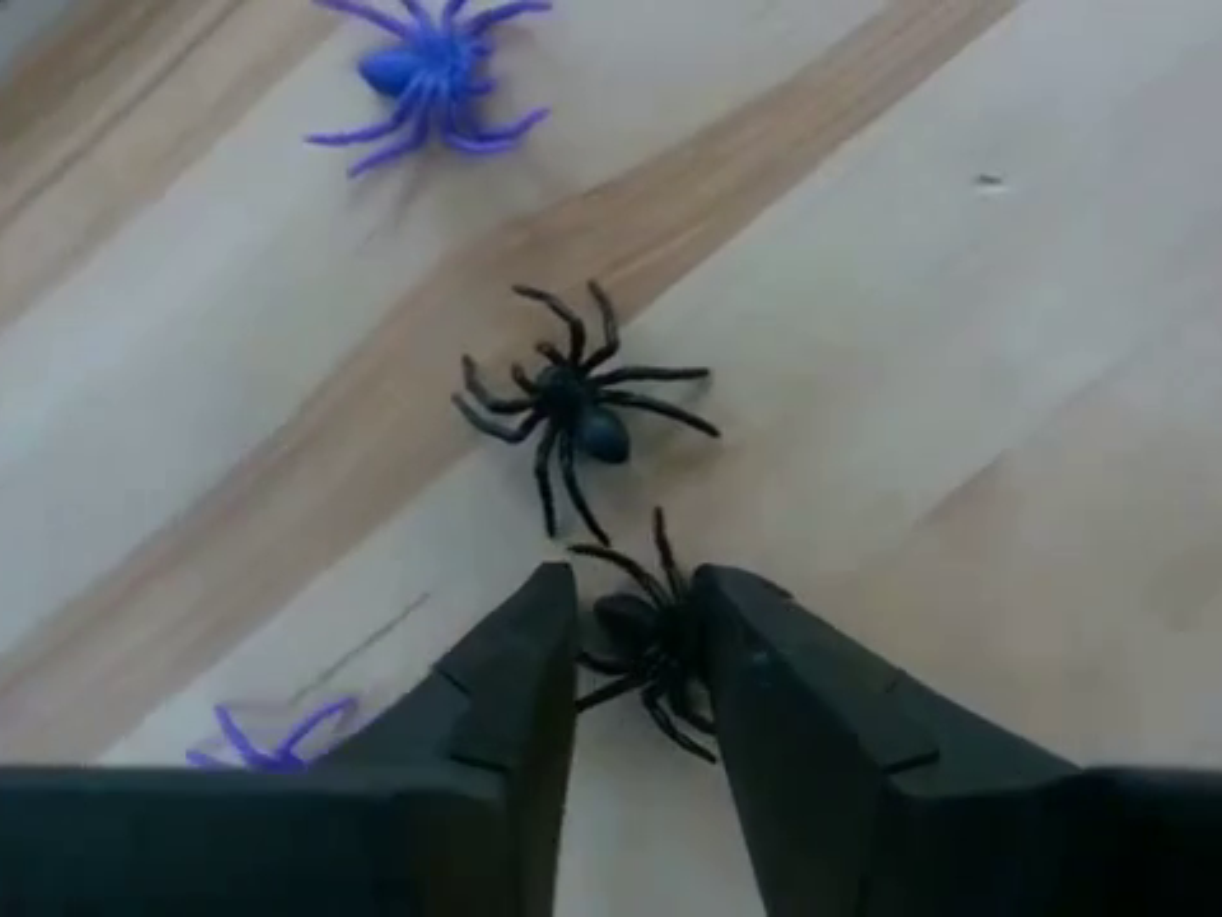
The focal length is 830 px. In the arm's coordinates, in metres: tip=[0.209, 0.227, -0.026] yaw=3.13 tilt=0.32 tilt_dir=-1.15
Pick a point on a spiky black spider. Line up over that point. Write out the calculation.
Spiky black spider: pixel (650, 645)
Going straight down, the gripper lands at: (654, 610)
Offset right in the image ≈ 0.000 m
Offset up in the image ≈ -0.001 m
Image right, in the arm's axes = (cos(yaw), sin(yaw)) = (cos(3.13), sin(3.13)) = (-1.000, 0.012)
Image up, in the arm's axes = (-sin(yaw), cos(yaw)) = (-0.012, -1.000)
Move = offset right · image right + offset up · image up = 0.000 · (-1.000, 0.012) + (-0.001) · (-0.012, -1.000) = (0.000, 0.001) m
Goal = tip + move = (0.209, 0.227) + (0.000, 0.001) = (0.209, 0.228) m
Distance to move = √(0.000² + 0.001²) = 0.001 m
Lined up to begin with (within 0.02 m)? 0.001 < 0.02, so yes
